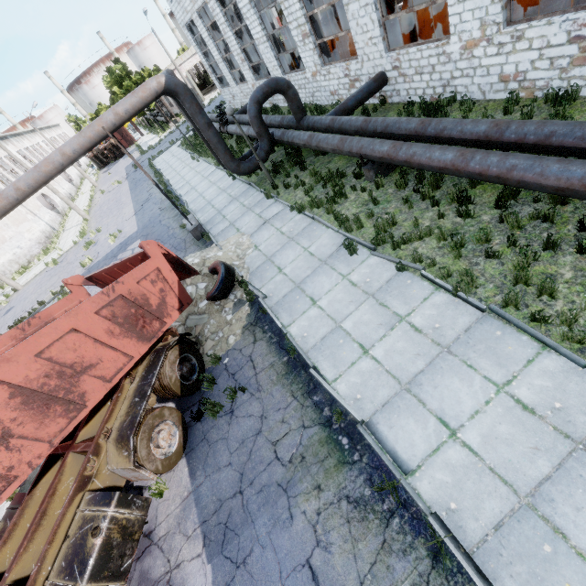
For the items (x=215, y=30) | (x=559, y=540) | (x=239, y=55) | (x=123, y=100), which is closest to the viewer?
(x=559, y=540)

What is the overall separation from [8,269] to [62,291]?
1814 centimetres

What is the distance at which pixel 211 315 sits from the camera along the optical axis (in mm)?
8703

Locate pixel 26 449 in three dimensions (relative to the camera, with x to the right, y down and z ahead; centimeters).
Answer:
(-361, 211, 397)

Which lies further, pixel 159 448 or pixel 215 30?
pixel 215 30

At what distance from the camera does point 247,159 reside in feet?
42.2

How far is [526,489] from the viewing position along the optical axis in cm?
370

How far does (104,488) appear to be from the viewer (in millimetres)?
5438

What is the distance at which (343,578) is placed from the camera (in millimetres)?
3992

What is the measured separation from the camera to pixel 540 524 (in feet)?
11.4

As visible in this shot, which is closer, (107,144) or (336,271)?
(336,271)

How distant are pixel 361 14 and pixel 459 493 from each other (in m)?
14.8

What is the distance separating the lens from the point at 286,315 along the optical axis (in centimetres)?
764

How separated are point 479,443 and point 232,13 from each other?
1045 inches

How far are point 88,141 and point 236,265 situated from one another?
6.52 meters

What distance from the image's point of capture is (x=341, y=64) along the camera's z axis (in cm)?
1343

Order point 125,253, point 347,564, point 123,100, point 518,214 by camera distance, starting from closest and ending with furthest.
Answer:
1. point 347,564
2. point 518,214
3. point 123,100
4. point 125,253

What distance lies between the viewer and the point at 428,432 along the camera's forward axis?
14.9ft

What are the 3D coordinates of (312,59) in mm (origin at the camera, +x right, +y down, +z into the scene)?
(993, -11802, 14781)

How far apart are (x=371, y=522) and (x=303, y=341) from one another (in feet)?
11.5

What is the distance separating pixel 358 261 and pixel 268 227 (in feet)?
14.9

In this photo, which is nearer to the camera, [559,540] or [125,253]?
[559,540]

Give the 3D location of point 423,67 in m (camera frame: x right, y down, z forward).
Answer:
(4.62, -8.00, 10.38)
